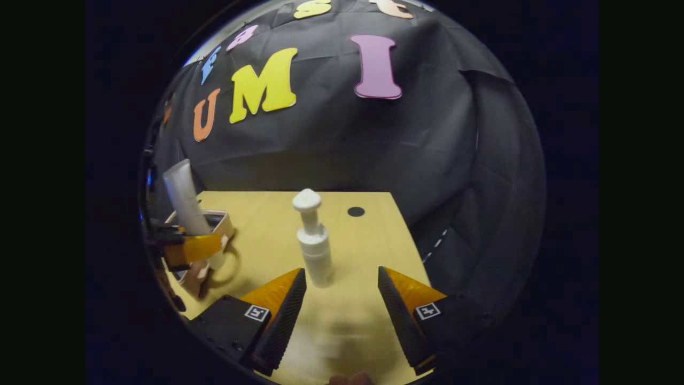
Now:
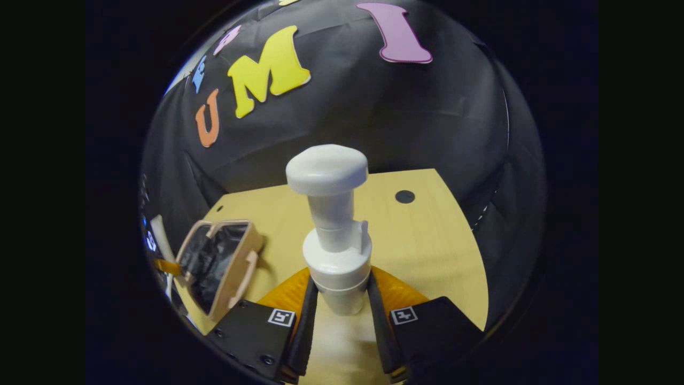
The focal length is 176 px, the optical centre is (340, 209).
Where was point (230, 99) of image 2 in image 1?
[228, 102]
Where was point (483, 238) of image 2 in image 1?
[437, 259]
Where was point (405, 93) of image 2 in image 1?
[372, 124]
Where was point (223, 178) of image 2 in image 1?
[206, 175]
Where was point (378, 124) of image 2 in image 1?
[344, 149]
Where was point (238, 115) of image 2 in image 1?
[231, 120]
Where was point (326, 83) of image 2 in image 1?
[306, 110]
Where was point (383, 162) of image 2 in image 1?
[344, 182]
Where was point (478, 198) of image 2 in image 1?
[435, 221]
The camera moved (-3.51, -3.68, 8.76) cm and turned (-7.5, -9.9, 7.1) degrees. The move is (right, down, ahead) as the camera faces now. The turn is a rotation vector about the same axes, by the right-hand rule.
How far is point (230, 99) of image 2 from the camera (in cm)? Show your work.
Match in image 1: (228, 102)
Lens distortion: too large to triangulate
Estimated depth ≈ 44.2 cm
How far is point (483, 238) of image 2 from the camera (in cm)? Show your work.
Match in image 1: (437, 259)
Lens distortion: too large to triangulate
Estimated depth ≈ 71.6 cm
